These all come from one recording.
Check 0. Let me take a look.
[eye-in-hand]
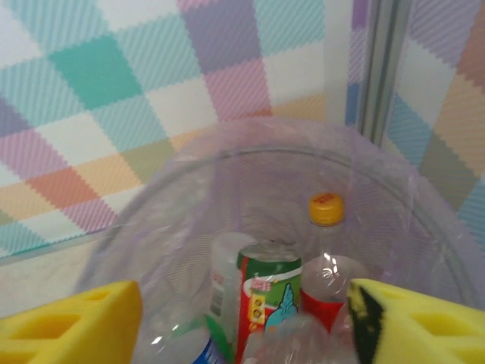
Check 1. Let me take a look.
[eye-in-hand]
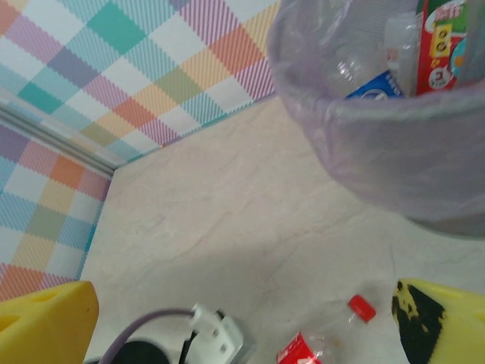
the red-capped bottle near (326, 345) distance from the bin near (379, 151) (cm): 31.4
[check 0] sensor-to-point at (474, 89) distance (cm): 30.7
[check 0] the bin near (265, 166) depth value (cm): 27.9
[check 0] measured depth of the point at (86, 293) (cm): 8.1
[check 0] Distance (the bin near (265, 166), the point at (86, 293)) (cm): 21.4
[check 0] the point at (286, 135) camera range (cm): 25.3
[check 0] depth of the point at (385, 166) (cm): 21.4
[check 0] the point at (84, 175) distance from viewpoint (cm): 51.9
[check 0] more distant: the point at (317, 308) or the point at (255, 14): point at (255, 14)
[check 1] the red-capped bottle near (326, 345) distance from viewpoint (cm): 38.6
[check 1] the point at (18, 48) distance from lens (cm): 65.3
